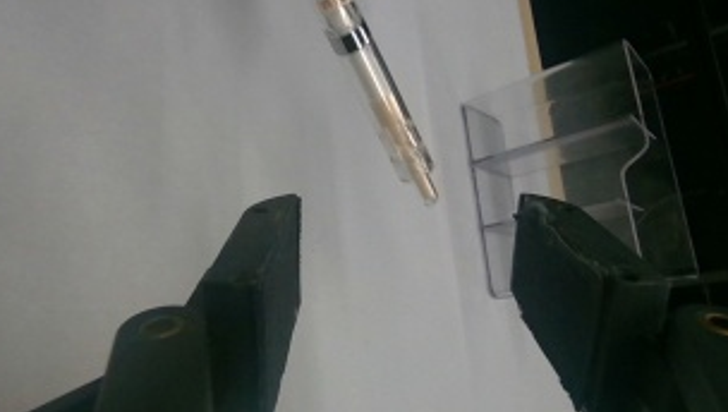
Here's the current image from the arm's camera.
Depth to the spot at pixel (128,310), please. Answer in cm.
14.5
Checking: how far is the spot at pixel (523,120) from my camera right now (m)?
0.307
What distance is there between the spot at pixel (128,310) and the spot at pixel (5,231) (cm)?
3.7
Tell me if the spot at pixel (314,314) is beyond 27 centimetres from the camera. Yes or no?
no
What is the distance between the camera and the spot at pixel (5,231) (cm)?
12.7
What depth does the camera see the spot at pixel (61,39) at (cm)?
14.8
